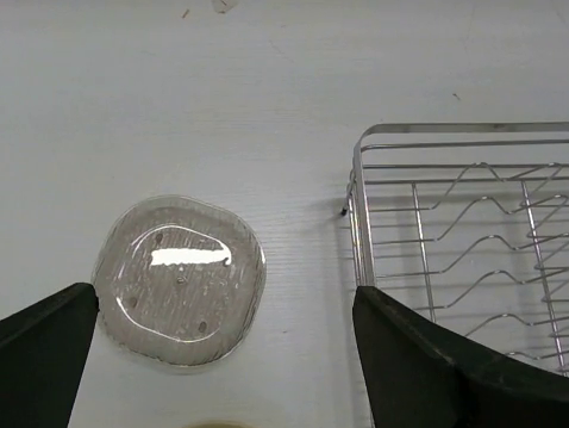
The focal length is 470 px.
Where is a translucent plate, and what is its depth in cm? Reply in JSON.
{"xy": [180, 273], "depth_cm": 42.3}
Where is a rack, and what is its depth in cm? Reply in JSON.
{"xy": [489, 225], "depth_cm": 45.4}
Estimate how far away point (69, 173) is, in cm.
44.3
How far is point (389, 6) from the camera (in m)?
0.513
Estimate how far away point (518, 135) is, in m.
0.480
